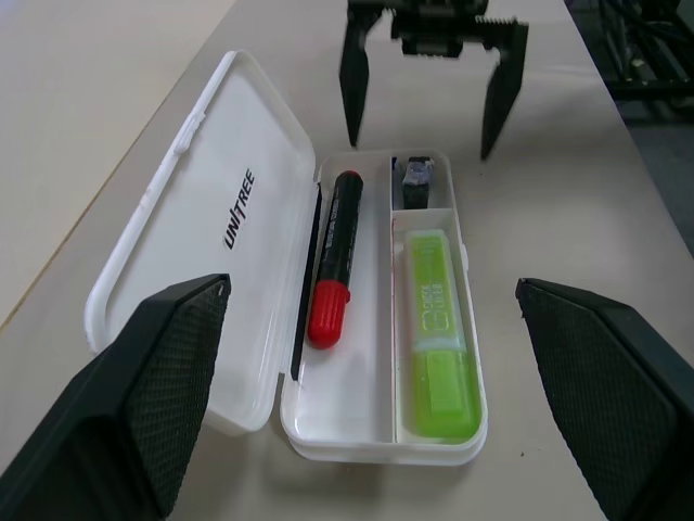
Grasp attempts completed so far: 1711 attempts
Is pixel column 283, row 435 less than 33 centimeters from the camera?
Yep
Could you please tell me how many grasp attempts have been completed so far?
So far, 1711 grasp attempts have been completed.
Say which is more distant from the camera: the spot at pixel column 436, row 319 or the case tray at pixel column 382, row 435.
The spot at pixel column 436, row 319 sits farther back.
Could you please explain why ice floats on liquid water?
Ice floats because water expands as it freezes, making ice less dense than liquid water.
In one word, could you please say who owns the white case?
Unknown
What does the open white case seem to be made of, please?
It seems to be made of plastic.
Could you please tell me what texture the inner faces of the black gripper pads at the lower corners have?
A fine mesh-like grid
